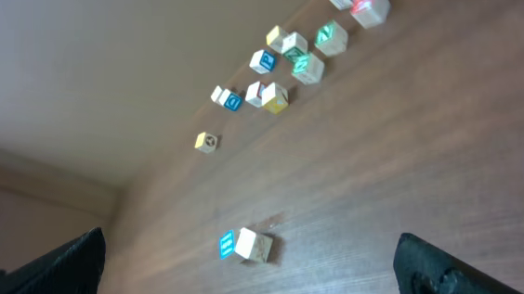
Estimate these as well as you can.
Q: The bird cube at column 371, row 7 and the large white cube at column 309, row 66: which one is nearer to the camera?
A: The closer one is the bird cube.
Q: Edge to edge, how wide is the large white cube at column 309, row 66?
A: Roughly 1.6 in.
